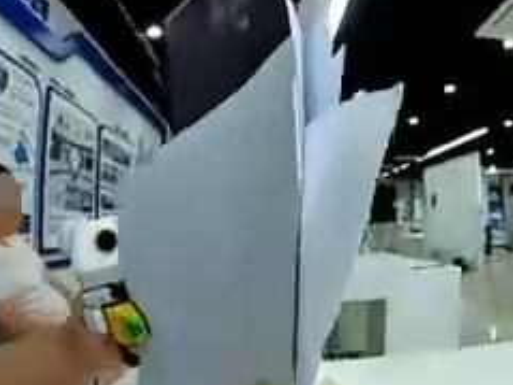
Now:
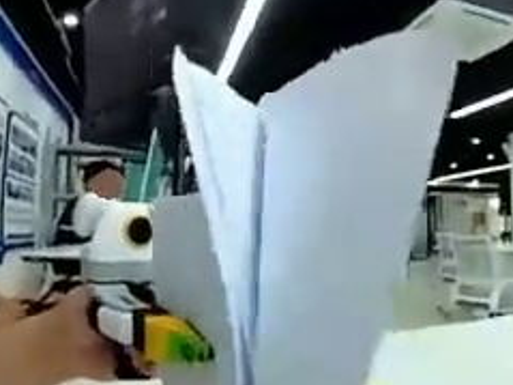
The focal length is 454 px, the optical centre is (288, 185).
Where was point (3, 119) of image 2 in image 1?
[93, 133]
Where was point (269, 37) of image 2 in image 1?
[359, 31]
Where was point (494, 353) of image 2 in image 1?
out of view
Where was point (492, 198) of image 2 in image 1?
out of view
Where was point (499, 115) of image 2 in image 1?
out of view
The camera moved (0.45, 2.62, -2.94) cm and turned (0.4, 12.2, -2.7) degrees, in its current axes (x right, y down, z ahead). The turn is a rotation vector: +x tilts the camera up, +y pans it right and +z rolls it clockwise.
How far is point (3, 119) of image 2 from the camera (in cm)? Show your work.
Same point in image 1: (93, 133)
Lens distortion: too large to triangulate
Depth by eye ≈ 314.7 cm
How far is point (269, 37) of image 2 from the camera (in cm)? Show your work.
Same point in image 1: (359, 31)
Lens distortion: too large to triangulate
Depth by eye ≈ 434.8 cm
